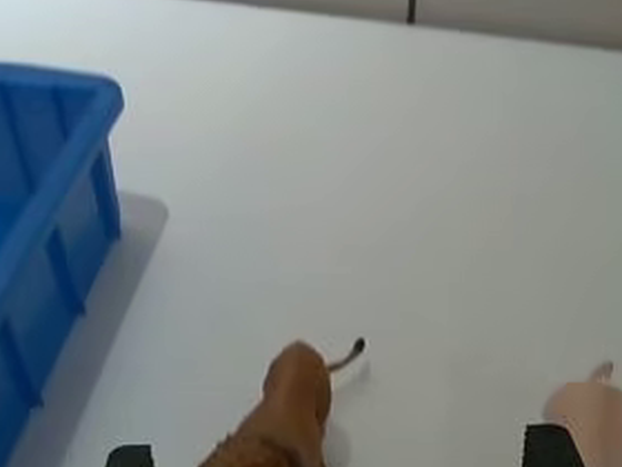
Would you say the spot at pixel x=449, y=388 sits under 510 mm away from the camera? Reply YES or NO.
YES
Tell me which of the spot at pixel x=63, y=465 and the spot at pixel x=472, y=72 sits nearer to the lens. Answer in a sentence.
Comparing how far the spot at pixel x=63, y=465 and the spot at pixel x=472, y=72 are from the camera, the nearer is the spot at pixel x=63, y=465.
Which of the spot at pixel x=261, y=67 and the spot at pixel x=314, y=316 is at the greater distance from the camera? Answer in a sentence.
Between the spot at pixel x=314, y=316 and the spot at pixel x=261, y=67, the one that lies farther from the camera is the spot at pixel x=261, y=67.
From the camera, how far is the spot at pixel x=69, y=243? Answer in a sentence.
The spot at pixel x=69, y=243 lies at roughly 342 mm from the camera.
